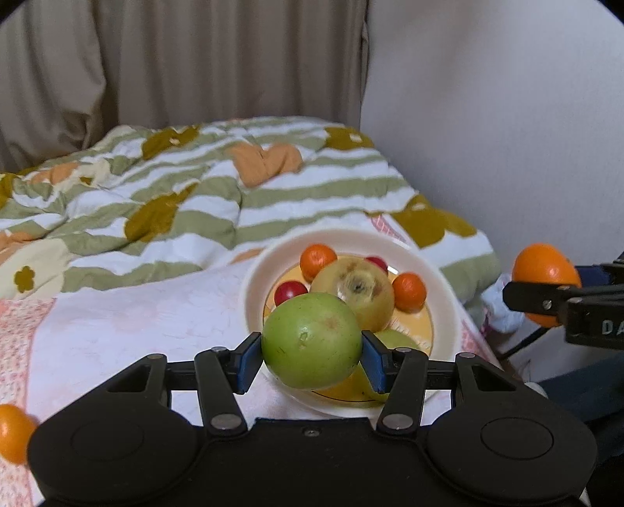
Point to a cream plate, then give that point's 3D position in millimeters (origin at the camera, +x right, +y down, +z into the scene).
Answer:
[441,288], at (127, 17, 270)

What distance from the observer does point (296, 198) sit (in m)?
0.72

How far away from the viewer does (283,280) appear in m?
0.28

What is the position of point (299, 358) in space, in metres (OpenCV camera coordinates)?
(-0.006, 0.037, 0.120)

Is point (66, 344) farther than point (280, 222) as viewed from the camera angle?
No

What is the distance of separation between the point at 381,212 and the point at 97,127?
3.800ft

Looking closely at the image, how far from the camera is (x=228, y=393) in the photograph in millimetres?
76

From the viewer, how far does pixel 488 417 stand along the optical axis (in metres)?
0.06

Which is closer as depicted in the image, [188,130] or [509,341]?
[509,341]

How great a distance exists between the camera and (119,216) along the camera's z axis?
592mm

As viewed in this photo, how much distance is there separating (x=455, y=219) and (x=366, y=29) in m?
0.97

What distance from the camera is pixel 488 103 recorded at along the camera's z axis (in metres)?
0.58

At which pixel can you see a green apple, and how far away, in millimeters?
[311,345], 120 millimeters

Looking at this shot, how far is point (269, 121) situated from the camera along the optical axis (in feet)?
3.44

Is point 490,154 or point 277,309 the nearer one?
point 277,309

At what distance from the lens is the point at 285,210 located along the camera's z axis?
2.253 ft

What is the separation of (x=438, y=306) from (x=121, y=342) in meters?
0.31

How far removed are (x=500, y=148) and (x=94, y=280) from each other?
1013 mm

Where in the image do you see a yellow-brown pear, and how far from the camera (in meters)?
[357, 294], 0.218 meters

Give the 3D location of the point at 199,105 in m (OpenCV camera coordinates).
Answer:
(-0.498, -0.728, 1.056)

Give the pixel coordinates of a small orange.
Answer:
[12, 433]
